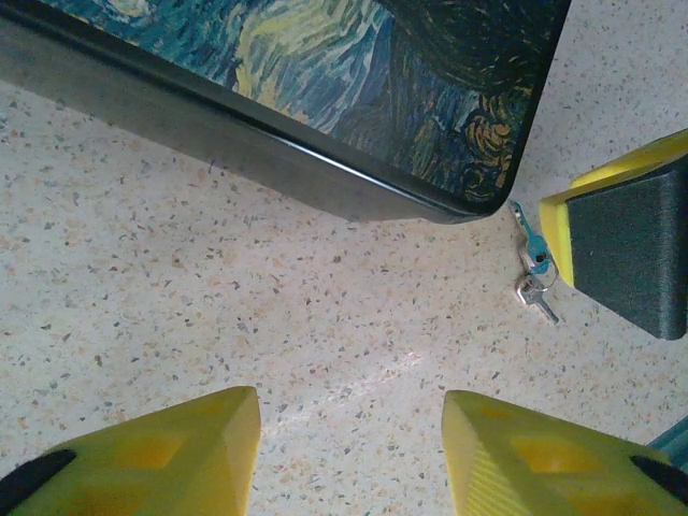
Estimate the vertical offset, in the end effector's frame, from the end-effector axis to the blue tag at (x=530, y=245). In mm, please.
down by 24 millimetres
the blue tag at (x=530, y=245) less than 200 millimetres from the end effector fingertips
yes
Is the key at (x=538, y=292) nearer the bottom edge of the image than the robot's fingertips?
no
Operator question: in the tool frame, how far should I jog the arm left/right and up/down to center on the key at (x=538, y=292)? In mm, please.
right by 104 millimetres / down by 50 millimetres
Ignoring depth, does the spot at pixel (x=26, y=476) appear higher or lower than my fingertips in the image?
lower
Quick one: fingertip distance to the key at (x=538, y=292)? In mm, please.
176 millimetres
